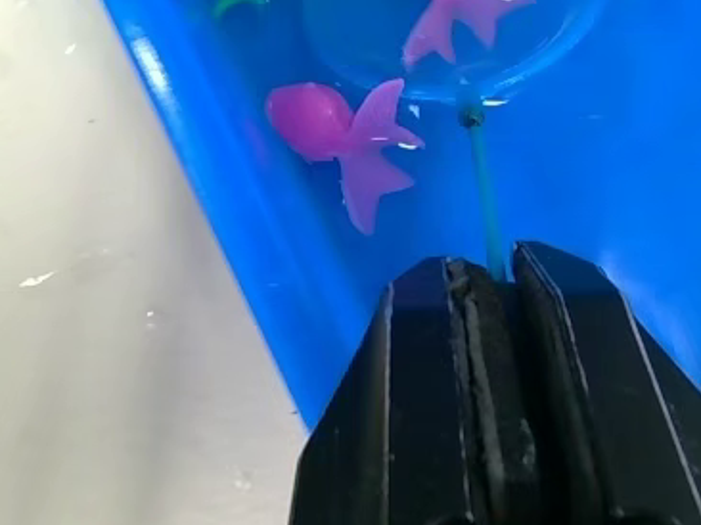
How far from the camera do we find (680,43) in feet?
0.56

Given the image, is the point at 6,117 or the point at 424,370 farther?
the point at 6,117

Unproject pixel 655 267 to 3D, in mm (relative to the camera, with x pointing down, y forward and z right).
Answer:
(1, 162, 68)

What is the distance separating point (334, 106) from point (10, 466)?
4.63 inches

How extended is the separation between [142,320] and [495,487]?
0.15m

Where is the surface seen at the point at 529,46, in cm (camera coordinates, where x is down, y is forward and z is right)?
(-5.1, 17.2, 4.2)

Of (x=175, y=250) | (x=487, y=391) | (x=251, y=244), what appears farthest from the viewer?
(x=175, y=250)

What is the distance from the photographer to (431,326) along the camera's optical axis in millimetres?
71

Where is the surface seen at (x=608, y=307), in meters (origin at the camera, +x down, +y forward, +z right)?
(0.004, 0.071, 0.025)

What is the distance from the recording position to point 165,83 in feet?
0.50

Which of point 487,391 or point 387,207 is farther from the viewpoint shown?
point 387,207

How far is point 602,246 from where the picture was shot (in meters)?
0.17

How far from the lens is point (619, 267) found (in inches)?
6.44

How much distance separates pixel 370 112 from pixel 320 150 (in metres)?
0.01

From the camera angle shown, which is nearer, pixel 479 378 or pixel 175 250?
pixel 479 378

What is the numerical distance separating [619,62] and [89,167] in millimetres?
138

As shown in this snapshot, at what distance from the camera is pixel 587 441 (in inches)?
2.34

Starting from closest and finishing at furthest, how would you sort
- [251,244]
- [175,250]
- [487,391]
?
[487,391] < [251,244] < [175,250]

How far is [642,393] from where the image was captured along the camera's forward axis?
0.06m

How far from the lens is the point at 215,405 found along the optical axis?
0.19m

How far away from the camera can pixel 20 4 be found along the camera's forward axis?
21.6cm

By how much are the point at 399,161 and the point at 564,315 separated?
104 mm

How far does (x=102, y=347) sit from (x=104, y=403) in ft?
0.04
